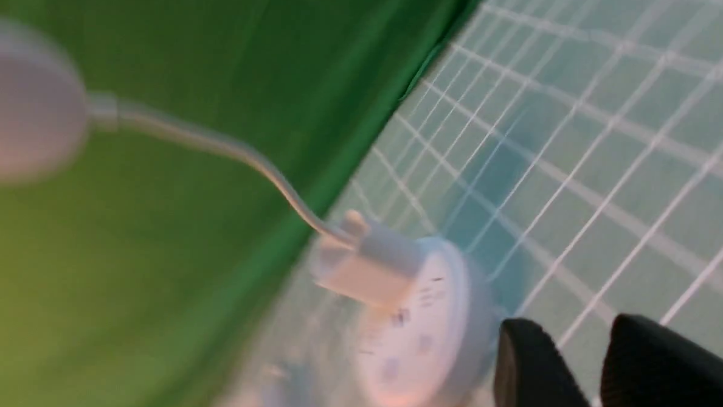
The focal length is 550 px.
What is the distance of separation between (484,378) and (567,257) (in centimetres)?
9.6

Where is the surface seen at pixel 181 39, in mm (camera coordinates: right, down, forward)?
(-188, -171, 585)

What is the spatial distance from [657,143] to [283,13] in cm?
40.4

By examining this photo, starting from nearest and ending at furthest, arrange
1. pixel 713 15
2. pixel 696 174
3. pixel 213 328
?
pixel 696 174 < pixel 713 15 < pixel 213 328

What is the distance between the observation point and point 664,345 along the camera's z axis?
9.4 cm

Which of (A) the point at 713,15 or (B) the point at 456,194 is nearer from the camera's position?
(A) the point at 713,15

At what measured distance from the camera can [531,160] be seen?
407 millimetres

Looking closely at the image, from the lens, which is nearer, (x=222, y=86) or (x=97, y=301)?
(x=222, y=86)

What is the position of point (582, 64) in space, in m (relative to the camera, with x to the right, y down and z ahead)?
(0.162, -0.101, 0.405)

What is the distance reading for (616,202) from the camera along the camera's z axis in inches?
12.66

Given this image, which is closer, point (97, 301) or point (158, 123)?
point (158, 123)

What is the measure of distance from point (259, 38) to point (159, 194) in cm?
22.3

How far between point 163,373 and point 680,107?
2.402 ft

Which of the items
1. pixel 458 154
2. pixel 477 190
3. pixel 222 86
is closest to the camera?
pixel 477 190

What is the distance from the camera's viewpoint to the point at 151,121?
1.109 ft

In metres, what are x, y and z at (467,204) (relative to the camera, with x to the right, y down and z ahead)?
(0.088, 0.001, 0.454)

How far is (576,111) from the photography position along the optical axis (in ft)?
1.270

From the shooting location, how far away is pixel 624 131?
342 mm

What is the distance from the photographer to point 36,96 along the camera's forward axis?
28.8cm

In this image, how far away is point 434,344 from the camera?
365mm

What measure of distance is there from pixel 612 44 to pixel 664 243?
17.0 cm

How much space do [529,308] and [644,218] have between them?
89 millimetres

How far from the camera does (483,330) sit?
35.9 centimetres
